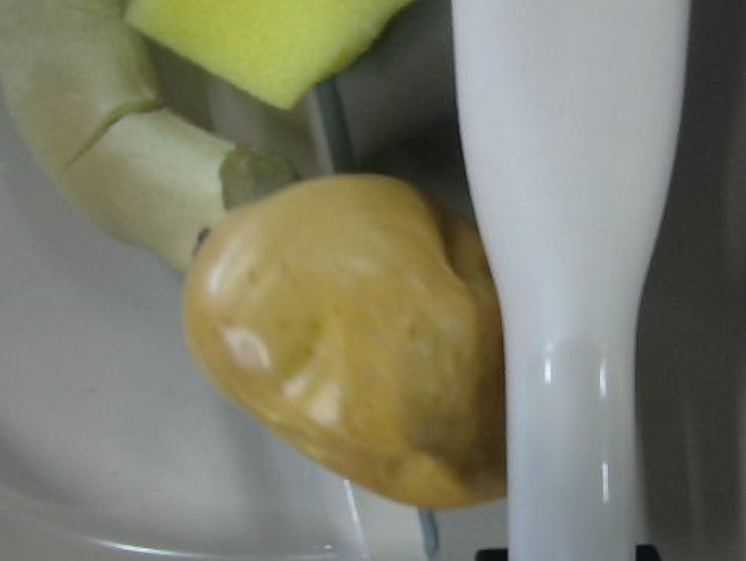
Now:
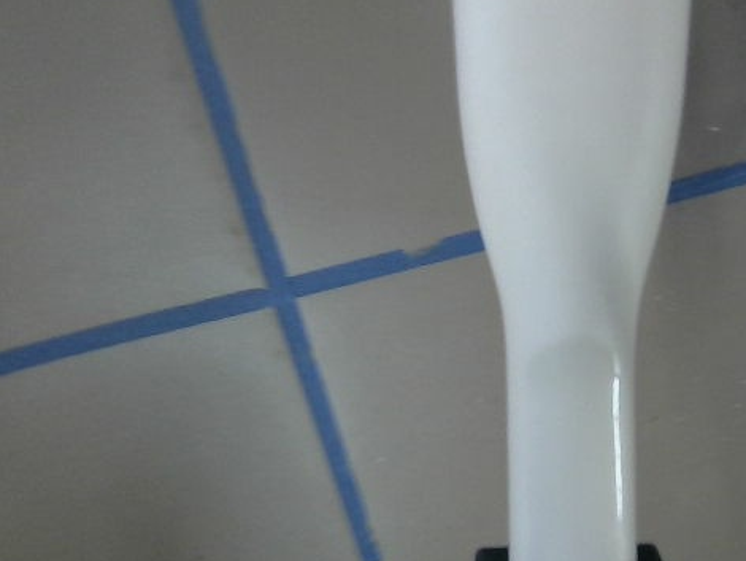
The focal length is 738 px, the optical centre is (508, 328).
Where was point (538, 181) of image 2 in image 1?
moved
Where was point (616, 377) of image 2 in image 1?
moved
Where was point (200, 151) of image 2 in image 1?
out of view
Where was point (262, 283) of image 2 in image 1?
out of view
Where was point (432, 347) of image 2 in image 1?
out of view
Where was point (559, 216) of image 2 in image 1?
moved
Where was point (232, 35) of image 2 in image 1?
out of view
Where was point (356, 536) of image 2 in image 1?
out of view
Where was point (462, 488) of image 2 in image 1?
out of view
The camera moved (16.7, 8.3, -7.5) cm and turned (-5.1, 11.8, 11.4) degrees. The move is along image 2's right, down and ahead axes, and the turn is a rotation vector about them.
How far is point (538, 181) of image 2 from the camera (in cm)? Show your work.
Match in image 1: it moved, so can't triangulate
Depth by eye ≈ 11.4 cm
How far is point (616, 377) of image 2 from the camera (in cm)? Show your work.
Match in image 1: it moved, so can't triangulate
Depth by eye ≈ 12.1 cm
